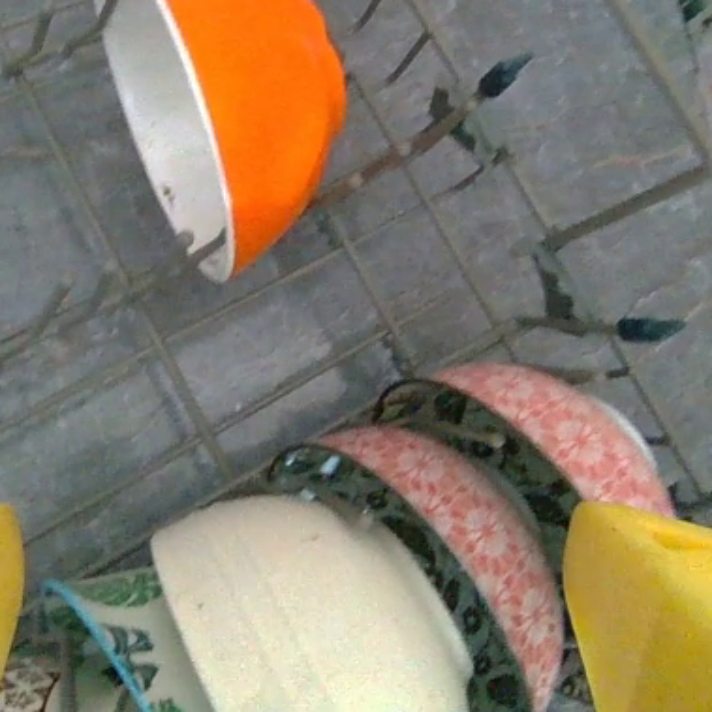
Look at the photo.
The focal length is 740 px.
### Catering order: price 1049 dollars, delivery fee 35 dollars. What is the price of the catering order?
1049 dollars

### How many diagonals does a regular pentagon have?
A regular pentagon has five diagonals.

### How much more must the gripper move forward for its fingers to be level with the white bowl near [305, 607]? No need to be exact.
Estimated 6 cm.

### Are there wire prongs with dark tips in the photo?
Yes, some of the wire prongs have dark tips.

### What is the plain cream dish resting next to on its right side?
It is next to a bowl with a pink floral pattern on the outside.

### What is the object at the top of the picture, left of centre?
It is a bowl that is orange outside and white inside.

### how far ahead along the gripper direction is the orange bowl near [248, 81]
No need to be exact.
13 cm.

